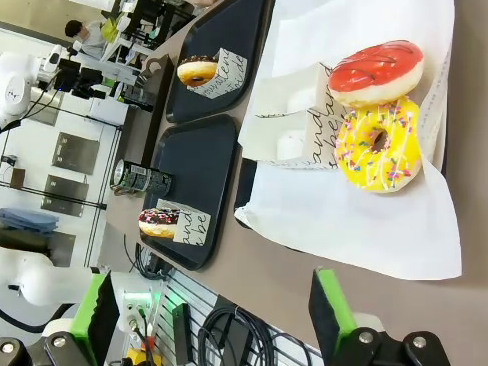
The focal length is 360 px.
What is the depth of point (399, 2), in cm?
32.3
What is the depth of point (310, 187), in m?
0.39
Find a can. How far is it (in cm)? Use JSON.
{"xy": [131, 178], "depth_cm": 69.6}
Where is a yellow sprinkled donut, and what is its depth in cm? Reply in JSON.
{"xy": [377, 153], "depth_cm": 28.6}
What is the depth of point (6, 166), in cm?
354.3
